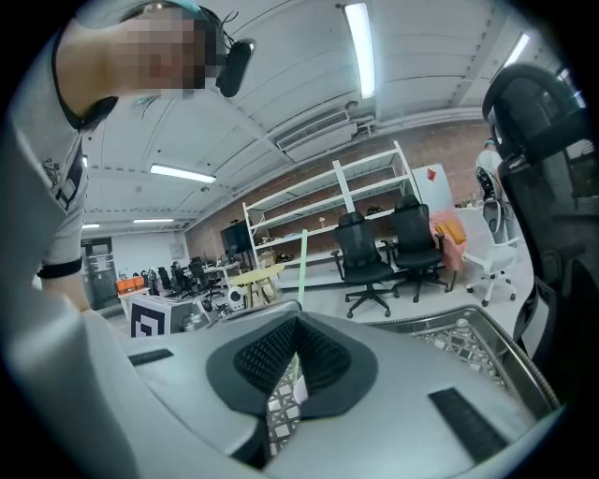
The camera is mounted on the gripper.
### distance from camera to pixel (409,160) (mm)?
About 1827mm.

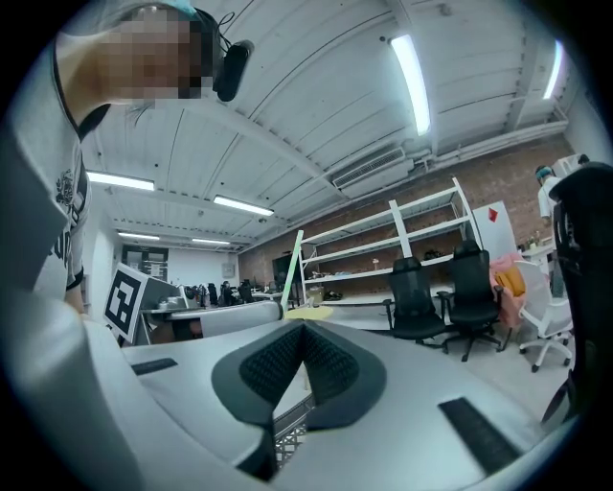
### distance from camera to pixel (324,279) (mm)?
About 2363mm.

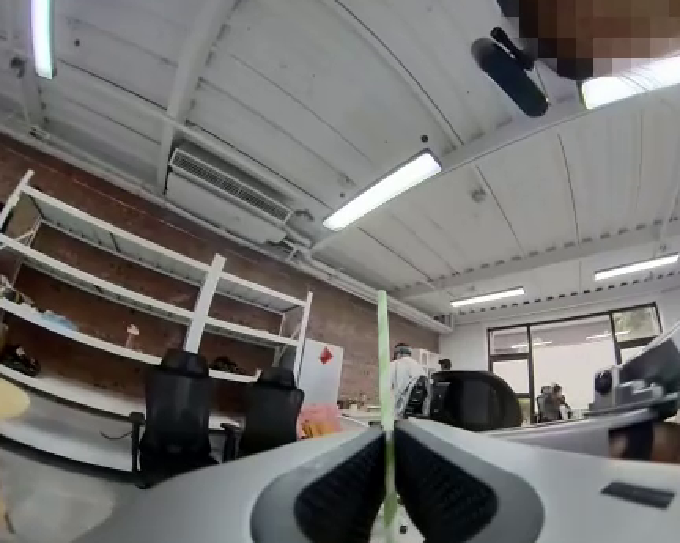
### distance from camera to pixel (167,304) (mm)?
About 1560mm.

